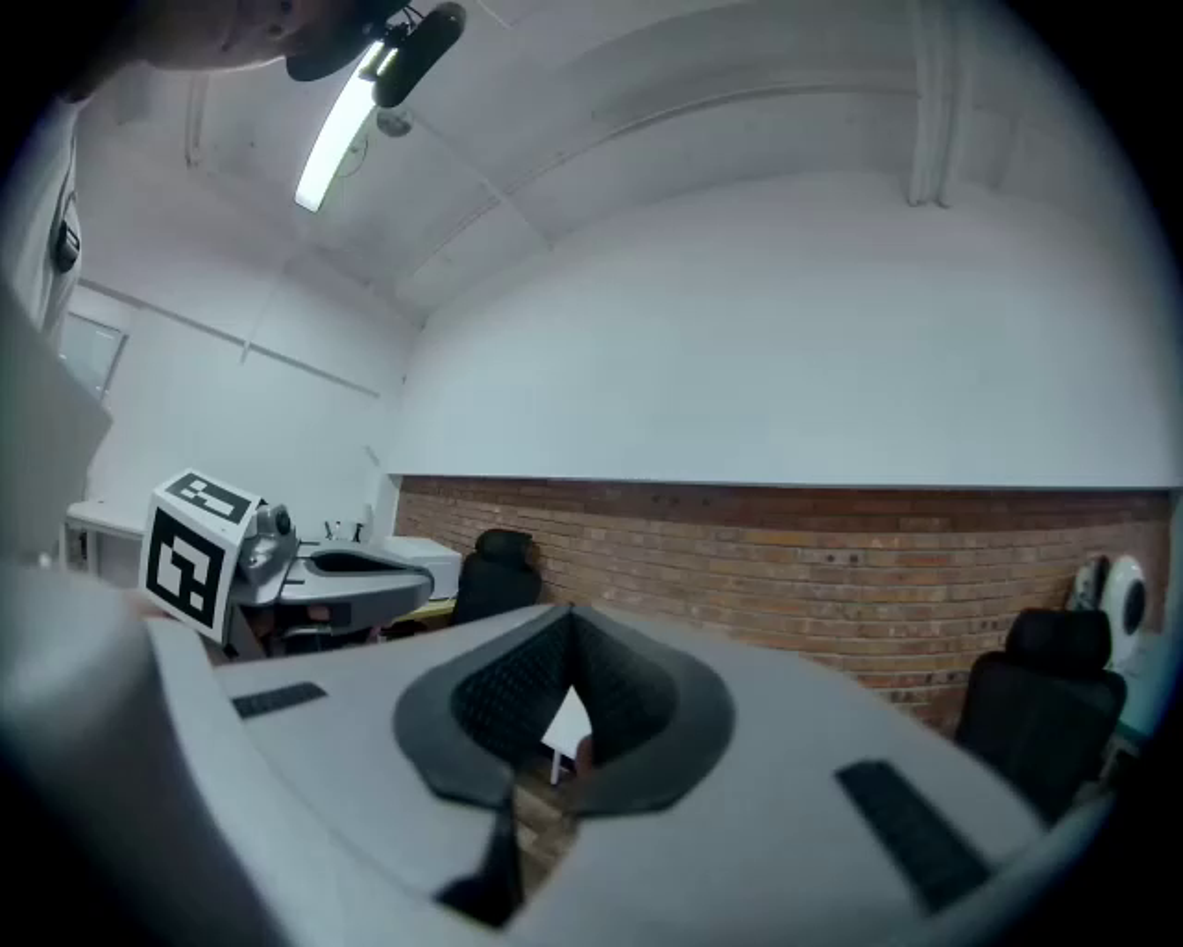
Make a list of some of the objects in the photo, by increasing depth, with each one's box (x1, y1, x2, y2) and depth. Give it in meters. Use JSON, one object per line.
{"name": "black office chair", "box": [449, 529, 542, 625], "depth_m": 1.197}
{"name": "white box", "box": [383, 536, 462, 601], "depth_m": 1.256}

